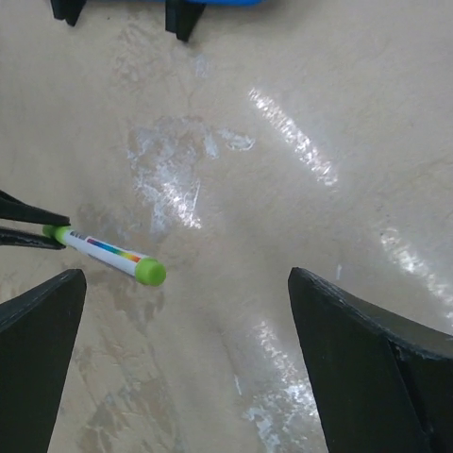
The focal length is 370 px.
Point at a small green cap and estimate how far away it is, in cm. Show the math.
Position in the image: (150, 273)
Edges: (135, 272), (165, 272)
Size in the image = 165 − 135 = 30 px
Actual size ≈ 1.1 cm
Distance from the camera = focal length × actual size / size in the image = 370 × 1.1 / 30 = 13.6 cm
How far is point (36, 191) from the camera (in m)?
0.374
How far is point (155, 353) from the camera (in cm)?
28.1
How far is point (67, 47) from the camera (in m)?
0.382
